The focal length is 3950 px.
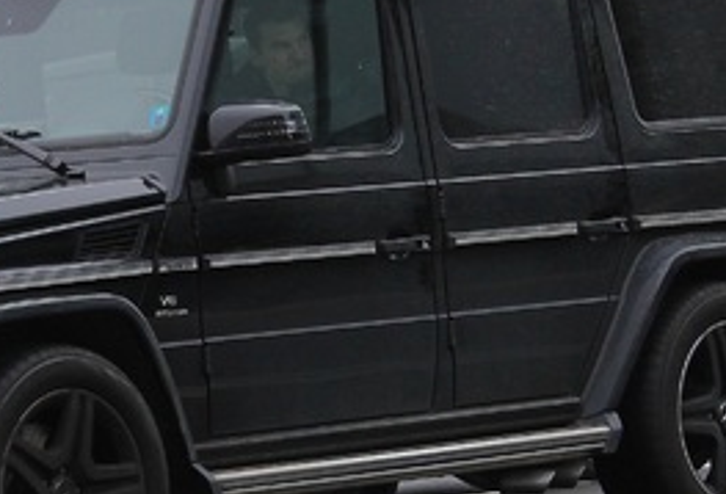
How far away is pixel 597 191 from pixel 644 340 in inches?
21.1

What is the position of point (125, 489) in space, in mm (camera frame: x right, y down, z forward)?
(-698, 715, 11612)

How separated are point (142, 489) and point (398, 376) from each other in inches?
52.7

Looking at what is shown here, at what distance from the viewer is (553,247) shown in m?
13.3

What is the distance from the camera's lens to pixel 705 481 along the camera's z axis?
13702mm

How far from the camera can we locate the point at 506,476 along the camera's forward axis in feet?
45.8

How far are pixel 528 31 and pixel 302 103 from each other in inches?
45.9

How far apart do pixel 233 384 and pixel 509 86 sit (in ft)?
5.82

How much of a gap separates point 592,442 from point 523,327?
0.45m

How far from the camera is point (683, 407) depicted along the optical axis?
44.6ft

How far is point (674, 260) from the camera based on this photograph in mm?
13526

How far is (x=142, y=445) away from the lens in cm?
1163

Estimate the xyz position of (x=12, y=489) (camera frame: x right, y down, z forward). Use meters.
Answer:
(-1.02, 0.70, 11.43)

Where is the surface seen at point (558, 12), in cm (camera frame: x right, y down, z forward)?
(67, -80, 1360)

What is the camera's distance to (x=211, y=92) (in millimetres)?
12249

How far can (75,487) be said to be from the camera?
37.8 ft

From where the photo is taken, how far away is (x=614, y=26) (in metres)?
13.8

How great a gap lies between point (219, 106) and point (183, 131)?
181 millimetres
